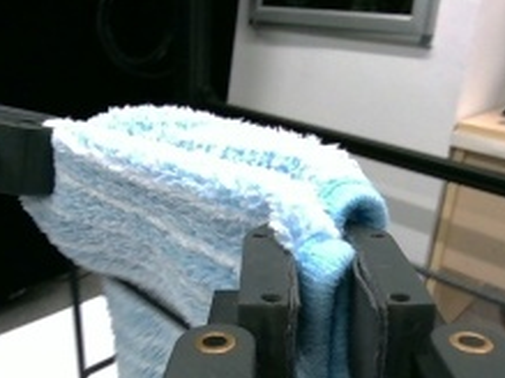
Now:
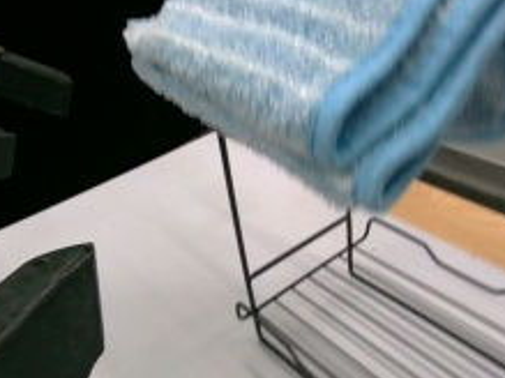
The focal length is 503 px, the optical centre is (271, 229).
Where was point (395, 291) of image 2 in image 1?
out of view
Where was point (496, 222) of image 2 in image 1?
out of view
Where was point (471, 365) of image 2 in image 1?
out of view
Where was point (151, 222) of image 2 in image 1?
out of view
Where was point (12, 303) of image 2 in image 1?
on the gripper
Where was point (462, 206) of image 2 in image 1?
out of view
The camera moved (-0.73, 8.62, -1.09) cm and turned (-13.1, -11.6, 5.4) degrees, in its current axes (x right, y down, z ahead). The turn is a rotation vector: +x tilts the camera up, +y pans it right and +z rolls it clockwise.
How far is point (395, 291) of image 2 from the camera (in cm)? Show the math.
Same point in image 1: out of view, so can't triangulate
Depth ≈ 42.3 cm
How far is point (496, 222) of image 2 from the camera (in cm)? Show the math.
Same point in image 1: out of view, so can't triangulate
Depth ≈ 51.1 cm
